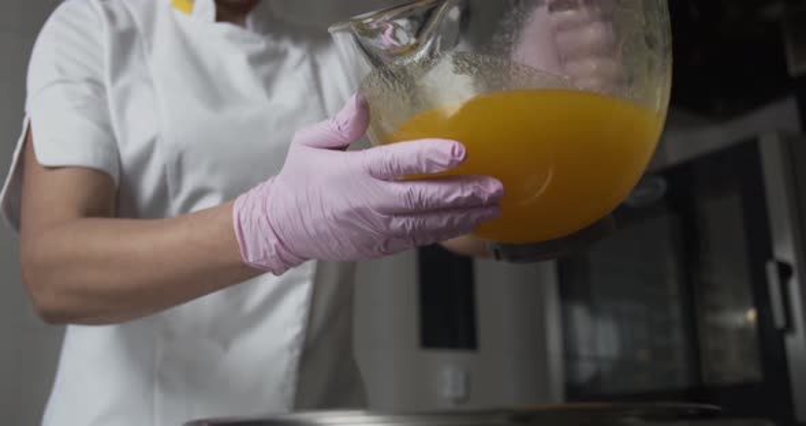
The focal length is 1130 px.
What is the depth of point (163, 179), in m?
1.14
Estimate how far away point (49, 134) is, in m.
1.04
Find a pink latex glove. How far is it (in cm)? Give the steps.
Position in the image: (357, 198)
Edges: (234, 217), (499, 182)
Apparent size = sqrt((499 - 234)^2 + (217 - 182)^2) = 267 px
Actual size: about 20.0 cm
Depth = focal length * actual size / apparent size = 1130 * 20.0 / 267 = 84.6 cm
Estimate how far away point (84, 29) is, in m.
1.15
